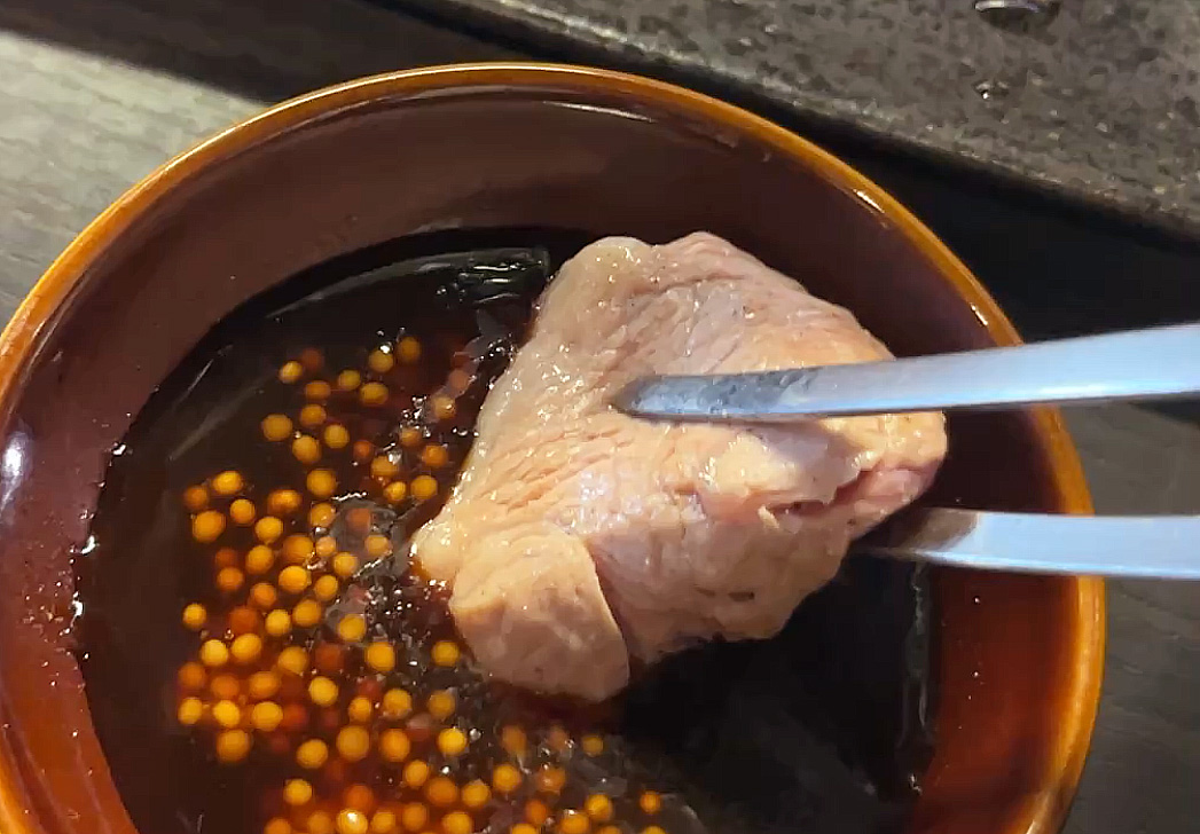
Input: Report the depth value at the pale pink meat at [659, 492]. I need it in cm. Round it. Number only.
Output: 15
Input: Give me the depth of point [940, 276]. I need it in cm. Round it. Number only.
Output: 16
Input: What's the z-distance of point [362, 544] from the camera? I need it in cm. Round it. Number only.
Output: 16
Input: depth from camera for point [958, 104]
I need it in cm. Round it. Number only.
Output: 18
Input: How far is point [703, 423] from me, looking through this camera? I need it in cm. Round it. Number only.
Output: 15
